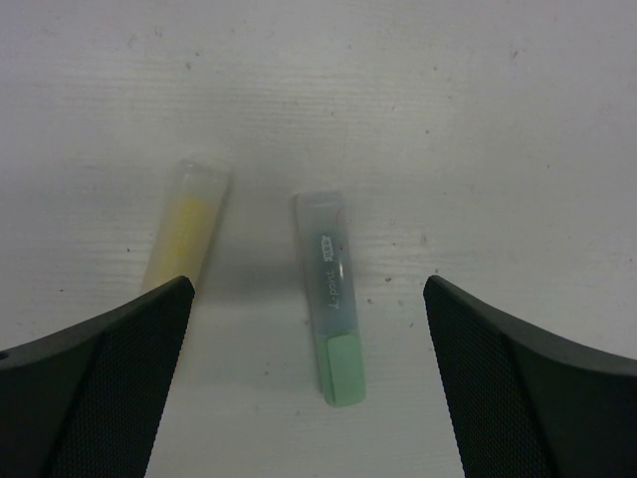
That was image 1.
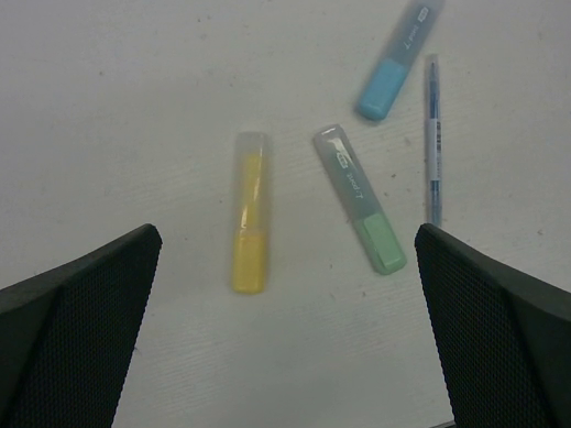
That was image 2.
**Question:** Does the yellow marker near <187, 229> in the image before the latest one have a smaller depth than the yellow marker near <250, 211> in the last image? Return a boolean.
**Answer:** True

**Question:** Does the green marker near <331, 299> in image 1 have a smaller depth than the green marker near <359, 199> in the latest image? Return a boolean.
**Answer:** True

